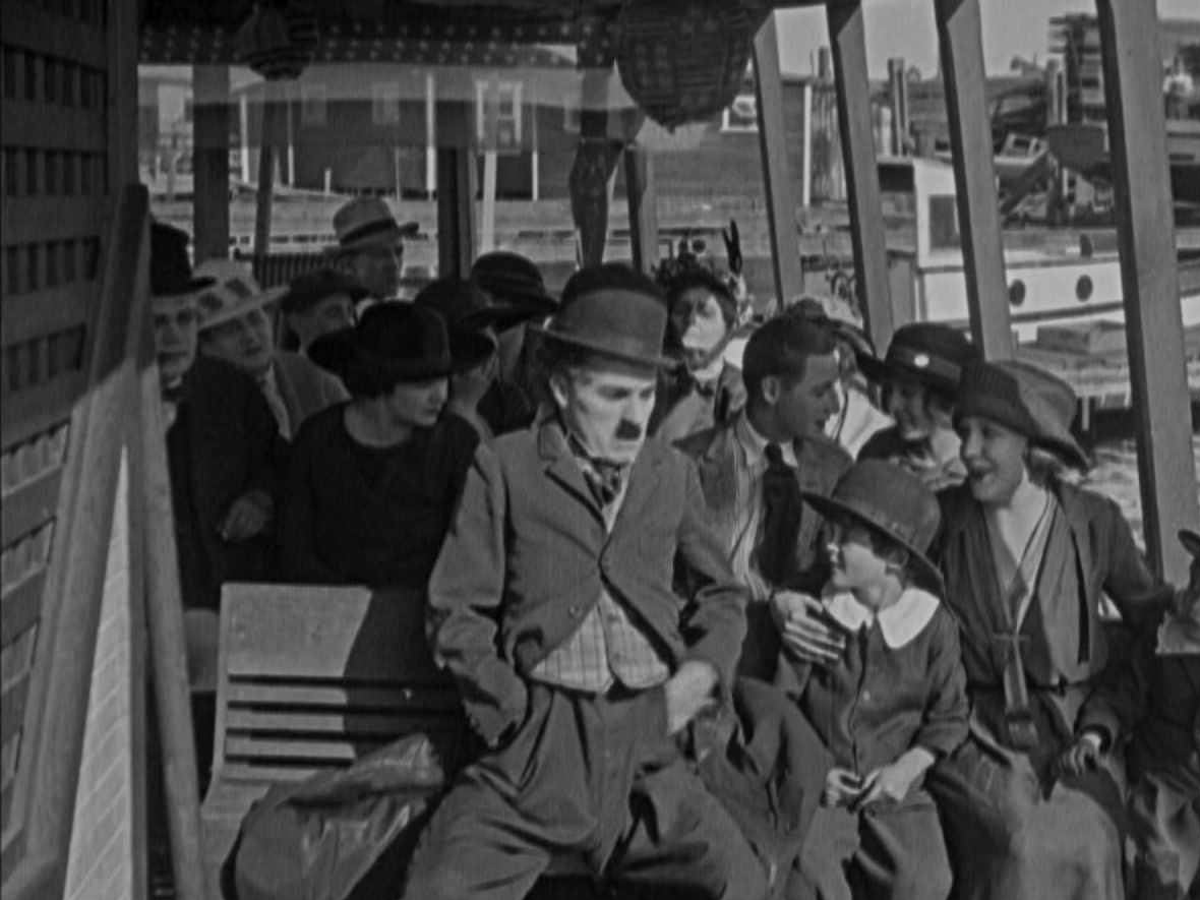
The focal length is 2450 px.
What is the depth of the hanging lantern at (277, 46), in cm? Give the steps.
Endpoints: (235, 42), (319, 42)
Real span ~ 31.3 cm
Apparent span = 319 - 235 = 84 px
Distance from the camera = focal length * real span / apparent span = 2450 * 31.3 / 84 = 912.9 cm
